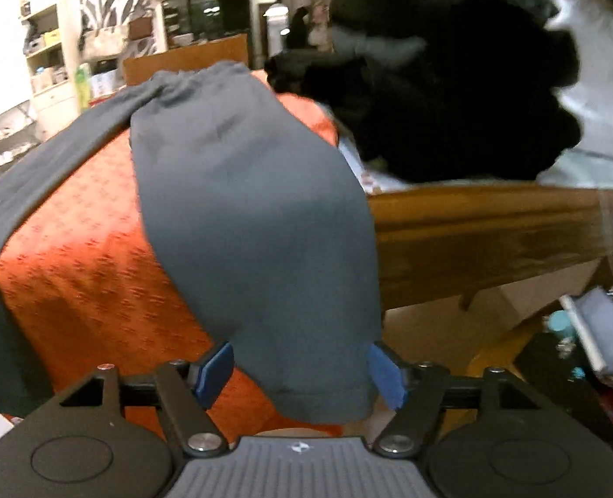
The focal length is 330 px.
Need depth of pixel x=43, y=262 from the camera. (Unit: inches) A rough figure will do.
About 9 in.

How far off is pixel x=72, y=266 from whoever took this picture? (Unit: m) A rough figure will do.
About 0.22 m.

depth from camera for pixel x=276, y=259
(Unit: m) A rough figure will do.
About 0.22 m.

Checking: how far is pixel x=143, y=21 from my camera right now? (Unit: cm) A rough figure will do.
About 197 cm.

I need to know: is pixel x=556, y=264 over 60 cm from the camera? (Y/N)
N.

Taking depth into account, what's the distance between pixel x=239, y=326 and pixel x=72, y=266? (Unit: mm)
About 154 mm.

